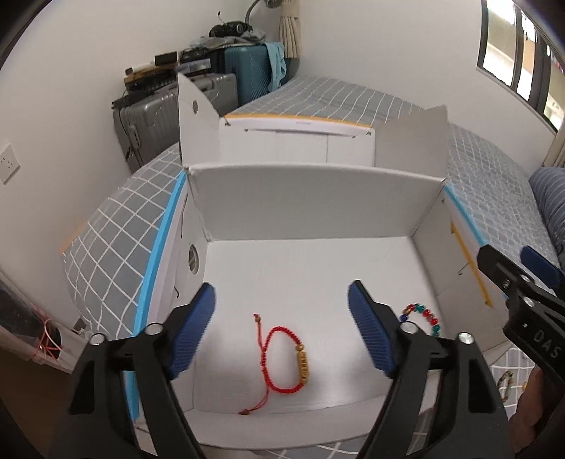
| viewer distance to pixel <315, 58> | 90.2 centimetres |
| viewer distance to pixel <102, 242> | 27.0 centimetres |
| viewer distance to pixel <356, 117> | 71.4 centimetres |
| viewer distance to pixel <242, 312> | 23.1 centimetres |
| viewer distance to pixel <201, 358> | 19.2 centimetres |
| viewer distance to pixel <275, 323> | 22.4 centimetres |
